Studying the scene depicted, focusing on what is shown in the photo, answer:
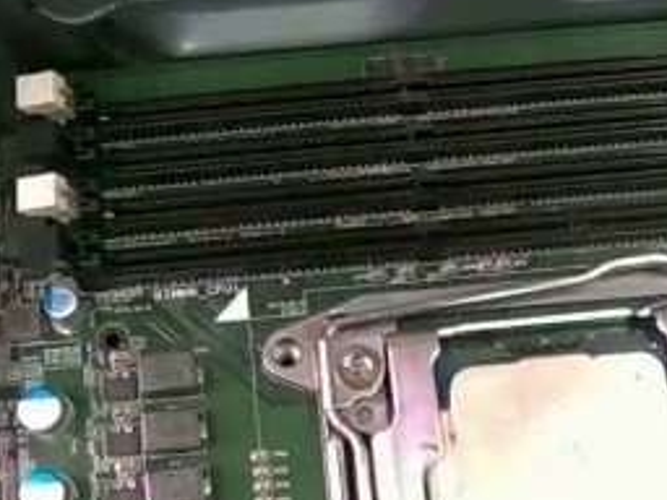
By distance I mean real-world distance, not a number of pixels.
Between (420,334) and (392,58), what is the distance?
60 millimetres

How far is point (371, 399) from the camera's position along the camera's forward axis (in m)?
0.19

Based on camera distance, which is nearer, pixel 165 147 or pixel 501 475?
pixel 501 475

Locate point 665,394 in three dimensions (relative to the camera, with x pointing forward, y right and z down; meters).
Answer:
(0.187, 0.060, 0.026)

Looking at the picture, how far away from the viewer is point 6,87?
0.21m

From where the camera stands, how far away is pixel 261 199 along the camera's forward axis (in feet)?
0.66

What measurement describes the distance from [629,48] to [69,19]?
0.11 metres

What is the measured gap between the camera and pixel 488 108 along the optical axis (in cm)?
21.2

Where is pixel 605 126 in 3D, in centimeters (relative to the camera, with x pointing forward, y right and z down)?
(20.8, 5.3, -2.4)

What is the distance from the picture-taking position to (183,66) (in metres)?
0.21

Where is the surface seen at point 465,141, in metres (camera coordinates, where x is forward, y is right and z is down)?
(0.207, 0.025, -0.021)

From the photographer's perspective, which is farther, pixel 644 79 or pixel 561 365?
pixel 644 79

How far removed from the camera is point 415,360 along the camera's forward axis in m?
0.19

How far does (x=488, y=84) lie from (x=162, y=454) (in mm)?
97

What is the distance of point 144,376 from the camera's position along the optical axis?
0.19 m

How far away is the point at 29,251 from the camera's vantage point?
0.602 feet

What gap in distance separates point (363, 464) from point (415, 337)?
25mm

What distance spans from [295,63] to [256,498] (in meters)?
0.09

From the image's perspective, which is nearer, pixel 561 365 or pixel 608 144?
pixel 561 365

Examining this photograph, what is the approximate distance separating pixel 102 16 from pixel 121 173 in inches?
1.19

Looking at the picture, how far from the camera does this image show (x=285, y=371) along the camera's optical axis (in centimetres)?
19.2
